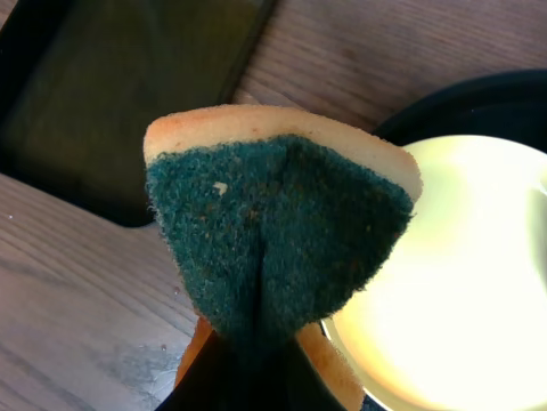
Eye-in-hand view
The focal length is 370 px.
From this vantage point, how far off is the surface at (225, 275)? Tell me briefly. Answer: Roughly 7.1 cm.
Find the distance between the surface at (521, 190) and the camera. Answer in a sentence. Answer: That's 25.2 cm.
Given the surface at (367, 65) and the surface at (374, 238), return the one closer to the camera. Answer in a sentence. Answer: The surface at (374, 238) is the nearer one.
